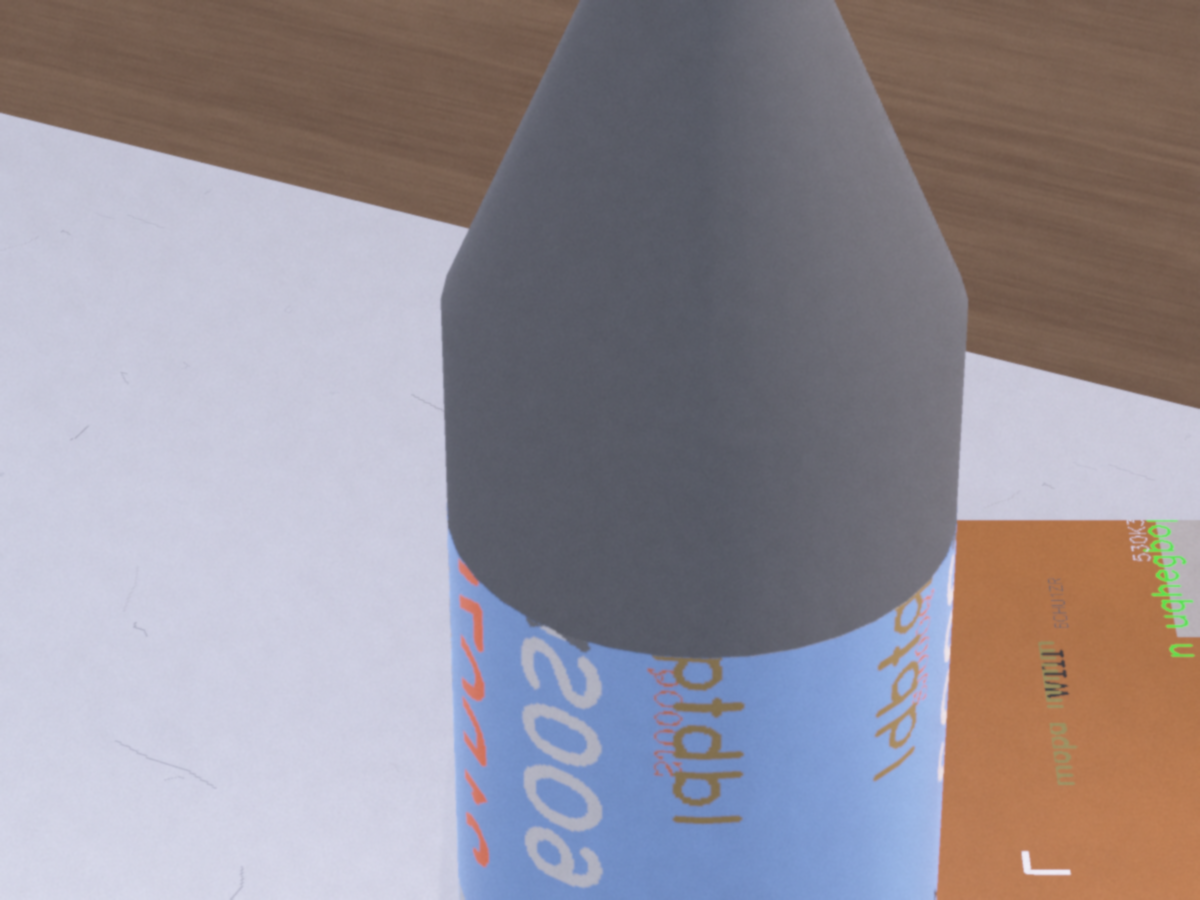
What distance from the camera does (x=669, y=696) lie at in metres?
0.571

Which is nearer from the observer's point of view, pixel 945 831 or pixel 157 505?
pixel 945 831

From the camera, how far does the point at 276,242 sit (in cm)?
95.2

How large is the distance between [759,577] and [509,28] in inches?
30.06

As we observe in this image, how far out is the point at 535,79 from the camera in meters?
1.311

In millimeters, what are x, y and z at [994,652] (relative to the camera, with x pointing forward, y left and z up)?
(802, -79, -40)

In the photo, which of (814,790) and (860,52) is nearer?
(814,790)

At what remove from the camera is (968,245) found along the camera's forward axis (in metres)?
1.269

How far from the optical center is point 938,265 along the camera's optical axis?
0.566 m

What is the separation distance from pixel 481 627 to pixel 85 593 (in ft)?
0.868

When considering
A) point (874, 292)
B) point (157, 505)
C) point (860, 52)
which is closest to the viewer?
point (874, 292)

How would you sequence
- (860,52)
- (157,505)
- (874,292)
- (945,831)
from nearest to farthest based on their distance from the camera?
(874,292) < (945,831) < (157,505) < (860,52)

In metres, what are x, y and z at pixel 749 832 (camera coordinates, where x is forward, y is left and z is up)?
(0.585, -0.022, -0.056)

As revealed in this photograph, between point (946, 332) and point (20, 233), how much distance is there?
0.435 metres

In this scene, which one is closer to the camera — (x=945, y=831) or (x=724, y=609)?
(x=724, y=609)

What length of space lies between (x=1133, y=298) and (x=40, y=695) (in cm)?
53.5

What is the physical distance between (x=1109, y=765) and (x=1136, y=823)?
0.018 meters

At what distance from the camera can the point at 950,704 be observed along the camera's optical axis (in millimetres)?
788

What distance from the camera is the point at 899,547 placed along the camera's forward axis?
57.0 cm

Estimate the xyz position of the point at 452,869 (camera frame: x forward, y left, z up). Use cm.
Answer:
(76.1, 2.8, -8.0)

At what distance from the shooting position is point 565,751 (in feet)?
1.914

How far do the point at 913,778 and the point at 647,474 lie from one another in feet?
0.259

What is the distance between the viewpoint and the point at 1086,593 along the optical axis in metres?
0.818
